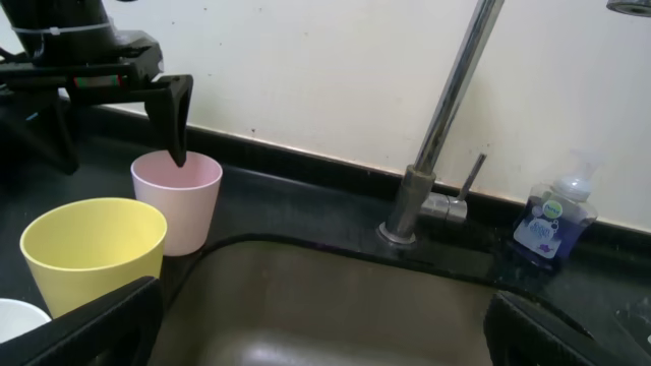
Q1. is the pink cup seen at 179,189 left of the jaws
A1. Yes

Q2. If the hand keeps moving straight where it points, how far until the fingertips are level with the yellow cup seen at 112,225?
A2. 11.6 centimeters

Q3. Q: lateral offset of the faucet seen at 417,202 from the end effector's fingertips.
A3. Right 9.5 centimeters

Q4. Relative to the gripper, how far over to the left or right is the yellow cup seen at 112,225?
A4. Left 17.1 centimeters

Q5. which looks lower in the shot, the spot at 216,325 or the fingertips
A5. The spot at 216,325

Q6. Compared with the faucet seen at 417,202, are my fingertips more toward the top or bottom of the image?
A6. Bottom

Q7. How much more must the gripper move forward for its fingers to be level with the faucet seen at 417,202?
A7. 26.8 centimeters

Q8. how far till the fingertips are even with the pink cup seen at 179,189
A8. 15.3 centimeters

